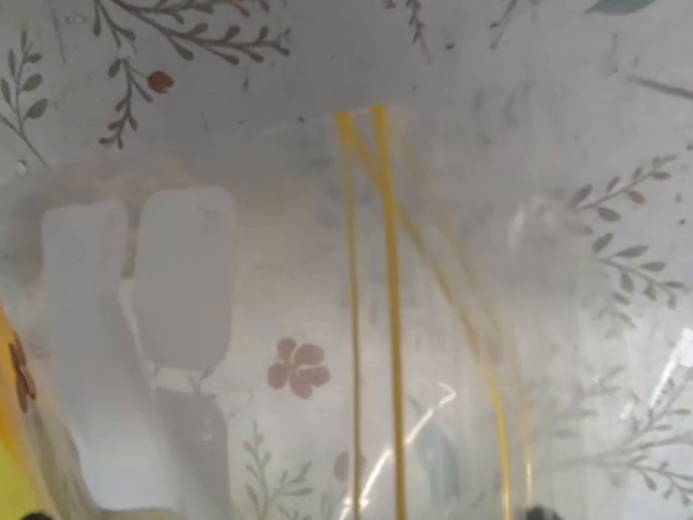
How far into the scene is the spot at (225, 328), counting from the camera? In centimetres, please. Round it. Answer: 14 cm or so.
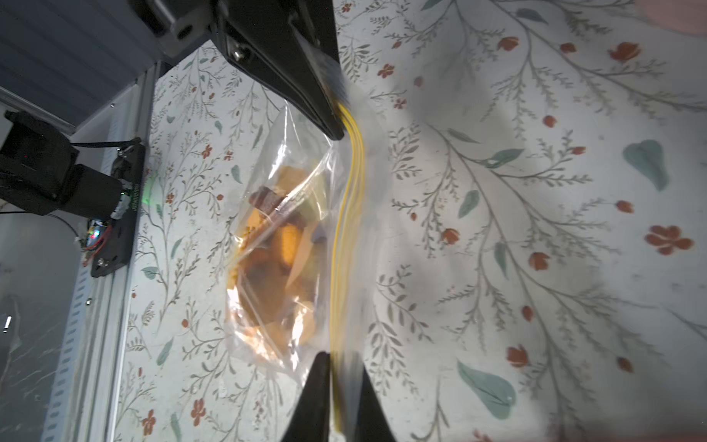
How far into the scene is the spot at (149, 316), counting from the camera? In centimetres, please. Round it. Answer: 28 cm or so.
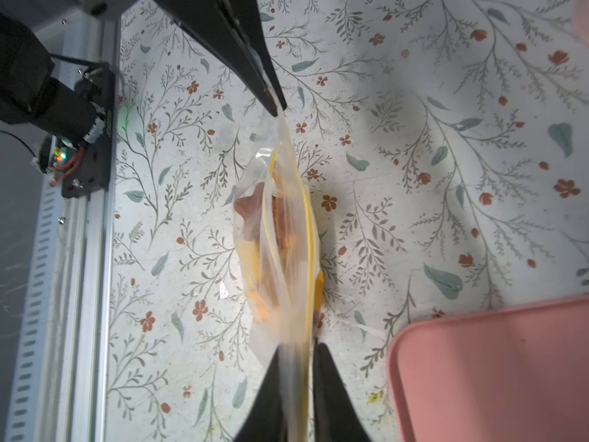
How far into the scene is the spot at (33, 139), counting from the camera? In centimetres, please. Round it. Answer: 42 cm or so.
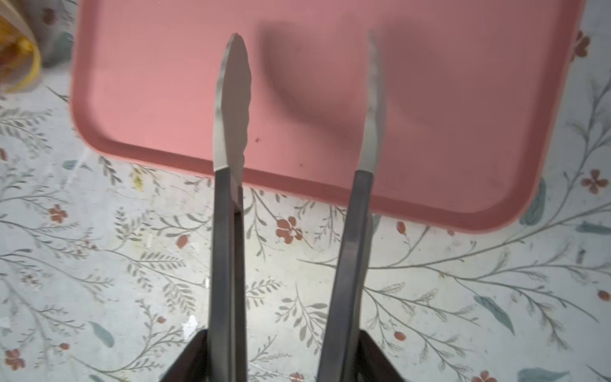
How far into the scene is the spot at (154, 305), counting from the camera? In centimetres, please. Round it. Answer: 19 cm or so.
